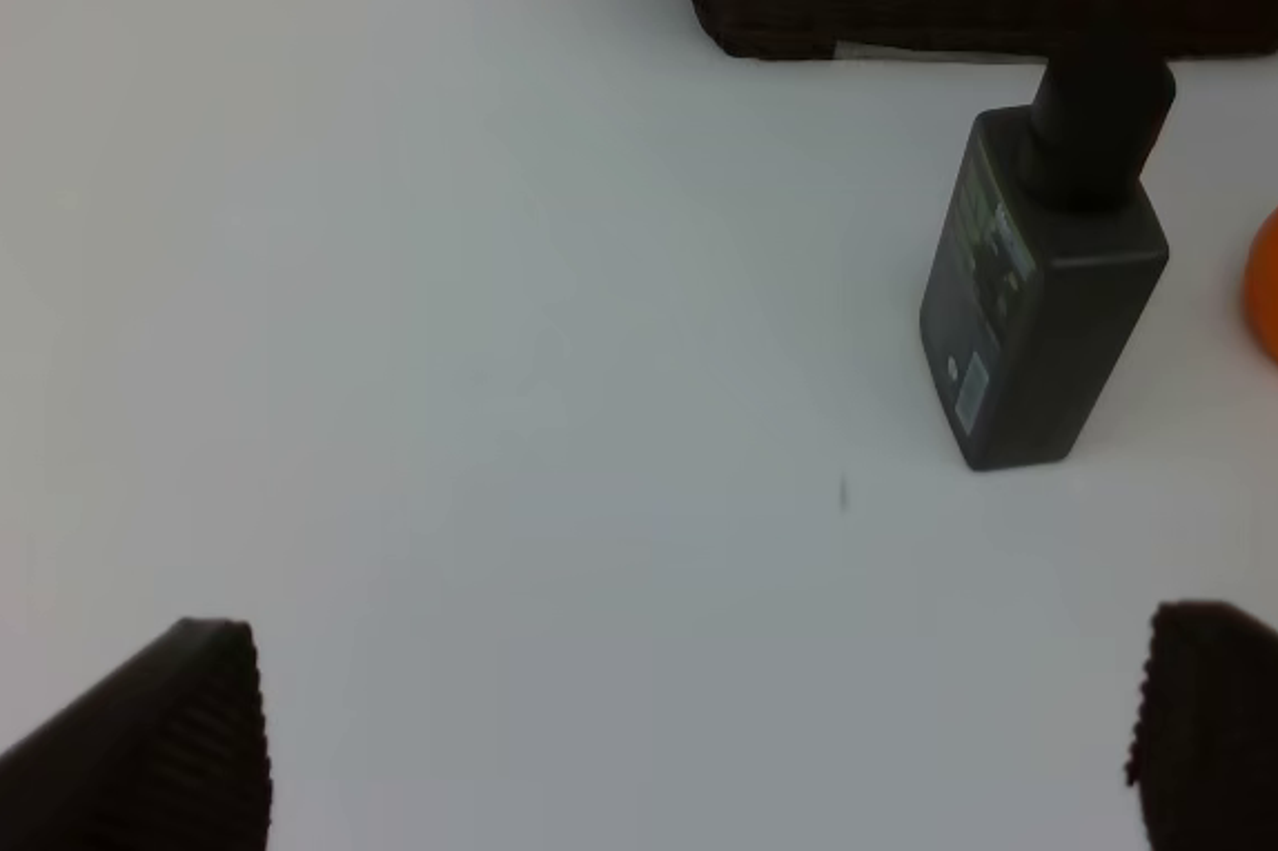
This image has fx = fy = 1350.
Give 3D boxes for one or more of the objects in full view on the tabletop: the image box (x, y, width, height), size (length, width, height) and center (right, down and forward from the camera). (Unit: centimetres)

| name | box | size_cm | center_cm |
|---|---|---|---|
| black rectangular bottle | [920, 36, 256, 434] | [5.8, 3.5, 14.3] | [11.5, -4.5, 39.1] |

